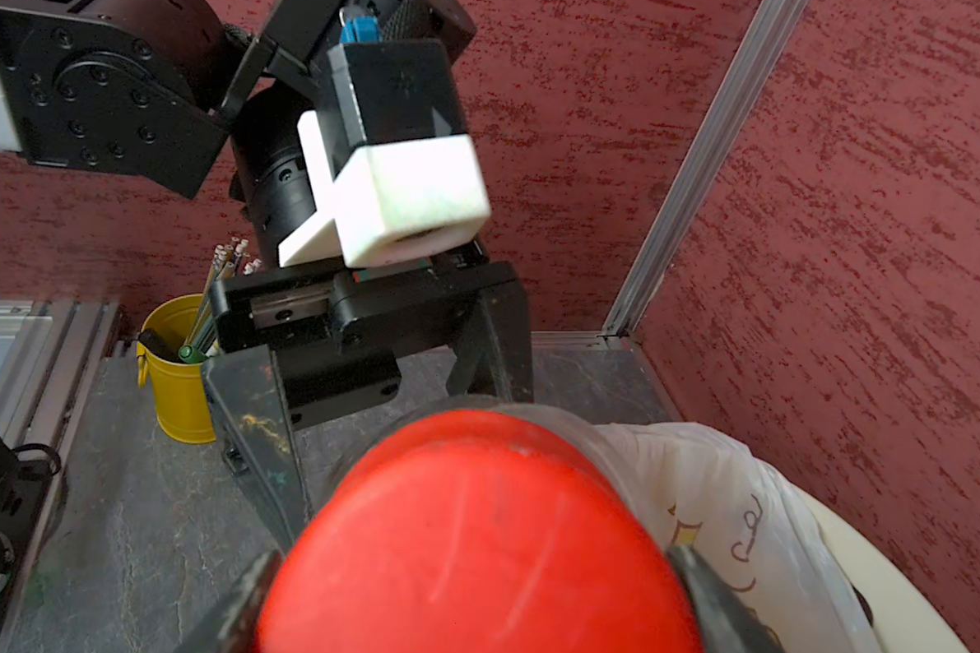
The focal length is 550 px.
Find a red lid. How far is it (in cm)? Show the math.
Position in the image: (480, 600)
Opposite edges: (269, 594), (685, 594)
Size in the image = 685 - 269 = 416 px
Physical size ≈ 5.8 cm
Depth = focal length · physical size / size in the image = 550 · 5.8 / 416 = 7.7 cm
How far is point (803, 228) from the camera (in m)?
0.61
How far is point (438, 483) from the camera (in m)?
0.08
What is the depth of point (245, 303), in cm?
18.4
